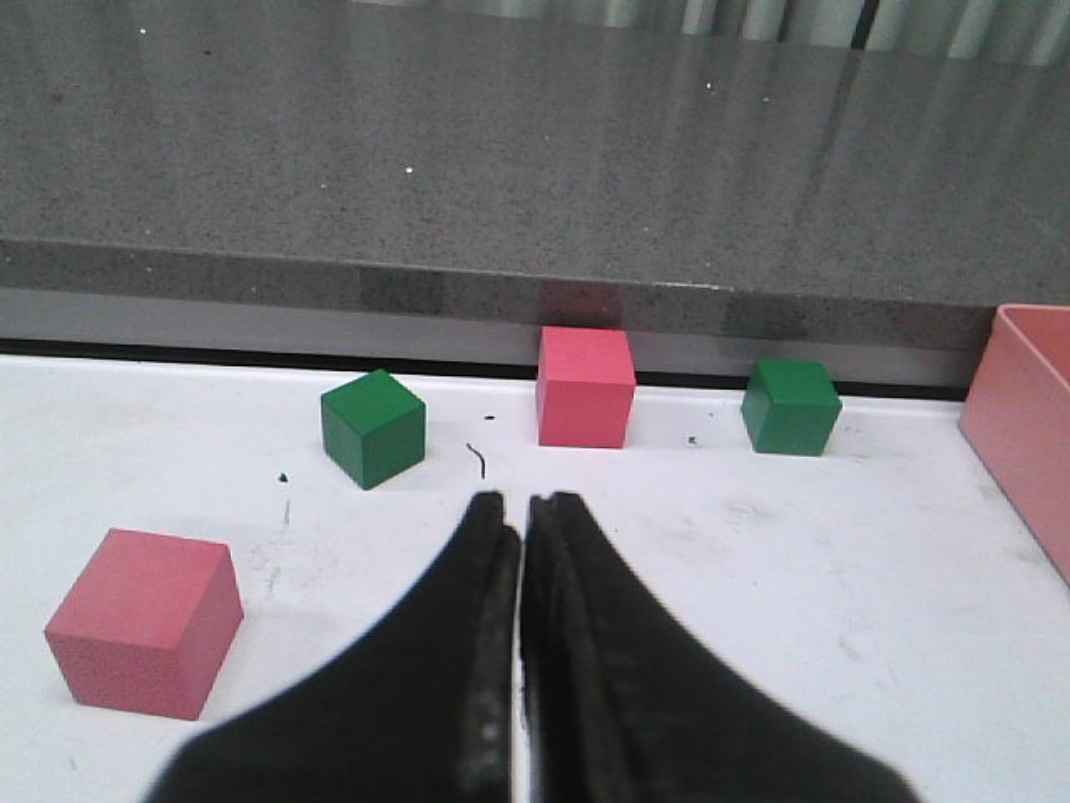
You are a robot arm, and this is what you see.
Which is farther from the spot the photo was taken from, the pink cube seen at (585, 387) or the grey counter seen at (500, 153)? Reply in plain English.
Comparing how far the pink cube seen at (585, 387) and the grey counter seen at (500, 153) are from the camera, the farther is the grey counter.
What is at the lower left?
A pink cube
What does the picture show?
A dark gripper points over a white surface with pink and green cubes, a pink bin at the right and a speckled grey slab behind.
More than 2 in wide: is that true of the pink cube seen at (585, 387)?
Yes.
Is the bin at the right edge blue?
No, the bin at the right edge is pink.
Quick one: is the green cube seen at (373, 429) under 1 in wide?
No.
